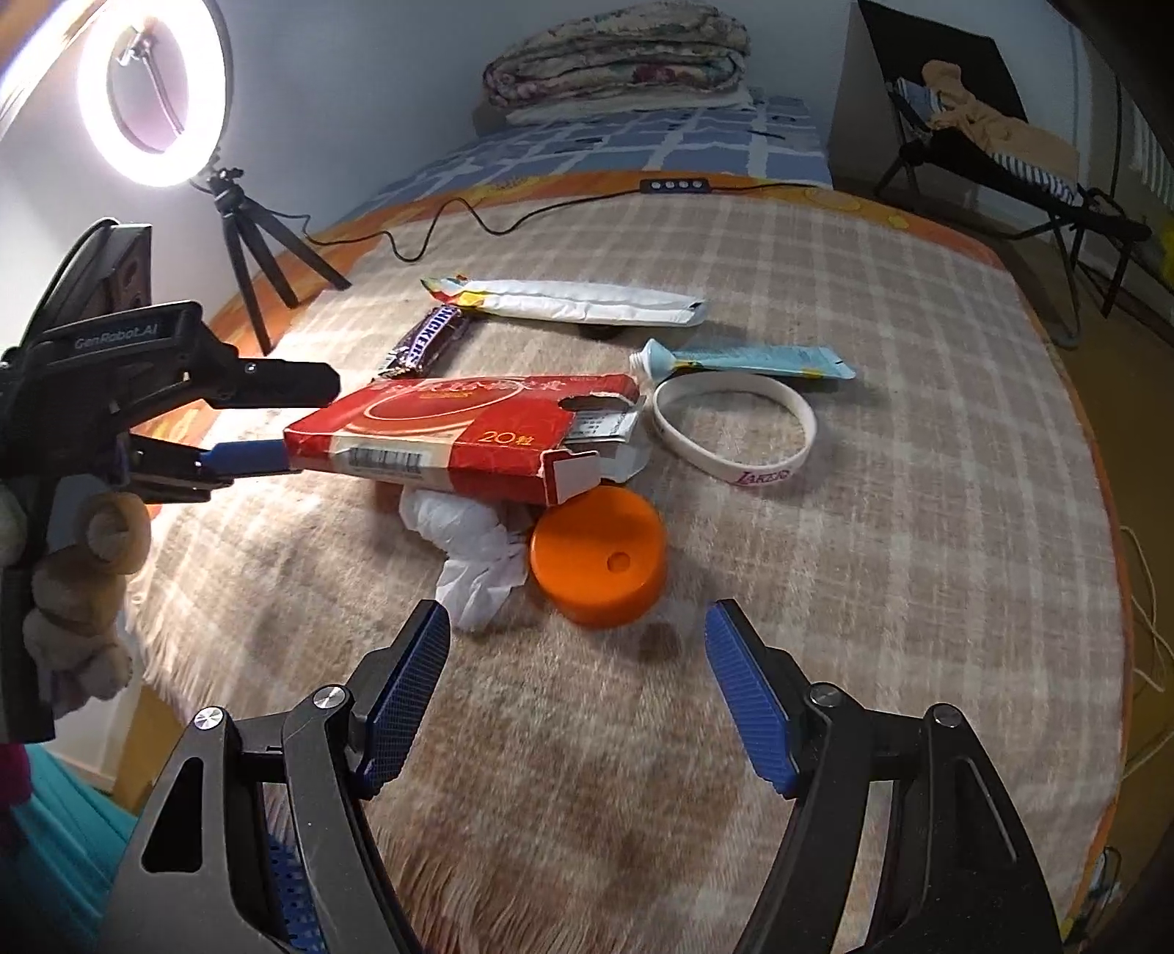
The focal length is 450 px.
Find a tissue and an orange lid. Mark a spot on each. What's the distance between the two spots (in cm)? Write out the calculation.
Tissue: pixel (470, 544), depth: about 16.1 cm
Orange lid: pixel (599, 558), depth: about 14.5 cm
Gap across the image: about 4.6 cm
Depth gap = 16.1 - 14.5 = 1.6 cm
Straight-line distance = sqrt(gap across the image^2 + depth gap^2) = sqrt(4.6^2 + 1.6^2) = 4.9 cm
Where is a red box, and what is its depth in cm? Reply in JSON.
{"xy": [456, 426], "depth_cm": 16.2}
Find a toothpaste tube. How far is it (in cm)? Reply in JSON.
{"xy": [749, 362], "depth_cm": 19.2}
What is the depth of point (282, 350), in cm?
35.4
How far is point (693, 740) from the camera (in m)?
0.13
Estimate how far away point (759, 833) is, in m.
0.10
